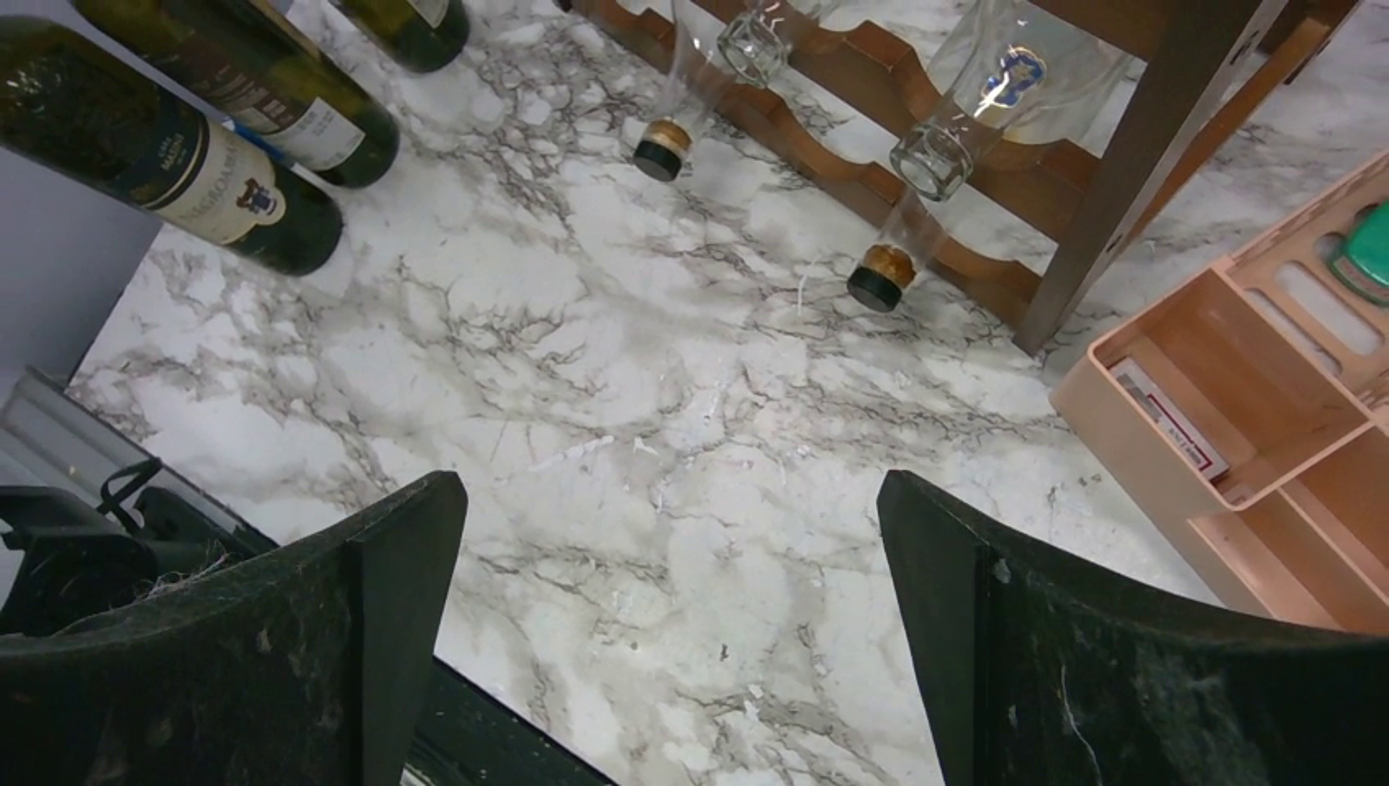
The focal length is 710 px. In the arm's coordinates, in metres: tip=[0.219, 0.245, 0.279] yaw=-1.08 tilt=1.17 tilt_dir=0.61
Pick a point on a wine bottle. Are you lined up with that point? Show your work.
Wine bottle: at (94, 121)
Where the gripper would land if lowered vertically: (821, 559)
Error right in the image ≈ -0.356 m
Error up in the image ≈ 0.227 m
Image right, in the arm's axes = (cos(yaw), sin(yaw)) = (cos(-1.08), sin(-1.08)) = (0.471, -0.882)
Image up, in the arm's axes = (-sin(yaw), cos(yaw)) = (0.882, 0.471)
Move = error right · image right + error up · image up = -0.356 · (0.471, -0.882) + 0.227 · (0.882, 0.471) = (0.033, 0.421) m
New position = tip + move = (0.219, 0.245) + (0.033, 0.421) = (0.252, 0.666) m
Distance to move = √(0.033² + 0.421²) = 0.422 m
Lined up (within 0.02 m)? 0.422 ≥ 0.02, so no
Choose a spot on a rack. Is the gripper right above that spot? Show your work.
Rack: at (1086, 197)
Where the gripper would land if lowered vertically: (821, 559)
Error right in the image ≈ 0.114 m
Error up in the image ≈ 0.107 m
Image right, in the arm's axes = (cos(yaw), sin(yaw)) = (cos(-1.08), sin(-1.08)) = (0.471, -0.882)
Image up, in the arm's axes = (-sin(yaw), cos(yaw)) = (0.882, 0.471)
Move = error right · image right + error up · image up = 0.114 · (0.471, -0.882) + 0.107 · (0.882, 0.471) = (0.148, -0.050) m
New position = tip + move = (0.219, 0.245) + (0.148, -0.050) = (0.367, 0.195) m
Distance to move = √(0.148² + (-0.050)²) = 0.156 m
Lined up (within 0.02 m)? 0.156 ≥ 0.02, so no
